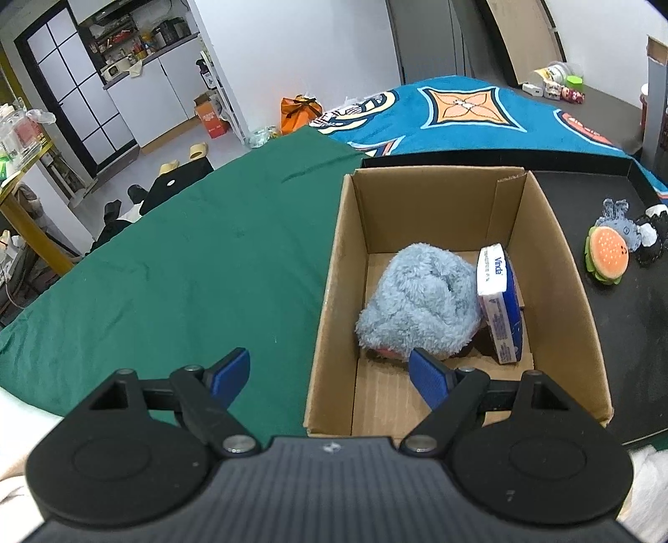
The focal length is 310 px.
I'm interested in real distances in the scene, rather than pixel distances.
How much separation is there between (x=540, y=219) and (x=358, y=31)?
5.290 feet

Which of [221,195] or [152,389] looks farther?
[221,195]

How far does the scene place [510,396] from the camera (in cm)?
8.3

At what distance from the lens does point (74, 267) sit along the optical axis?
0.516m

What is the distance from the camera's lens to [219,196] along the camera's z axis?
0.499m

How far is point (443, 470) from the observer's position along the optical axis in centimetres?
5.0

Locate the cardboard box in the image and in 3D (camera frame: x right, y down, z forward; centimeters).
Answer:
[330, 293], at (0.0, 0.8, 17.6)

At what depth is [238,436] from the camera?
6.1 cm

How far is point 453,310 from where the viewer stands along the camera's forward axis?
0.193 metres

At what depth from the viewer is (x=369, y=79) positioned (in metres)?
1.450

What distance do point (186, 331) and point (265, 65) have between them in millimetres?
1375

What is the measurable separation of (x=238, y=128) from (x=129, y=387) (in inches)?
71.51

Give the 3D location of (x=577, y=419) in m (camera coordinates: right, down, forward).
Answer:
(0.064, 0.036, 0.055)

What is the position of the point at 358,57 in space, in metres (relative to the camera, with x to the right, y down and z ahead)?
(0.150, -1.170, 1.336)

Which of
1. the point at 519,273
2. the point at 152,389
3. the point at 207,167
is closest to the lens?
the point at 152,389

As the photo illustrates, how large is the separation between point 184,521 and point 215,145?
2.101m

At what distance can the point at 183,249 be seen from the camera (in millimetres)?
438

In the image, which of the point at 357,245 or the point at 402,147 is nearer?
the point at 357,245

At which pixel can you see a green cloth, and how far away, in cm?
(175, 267), 41.7 cm
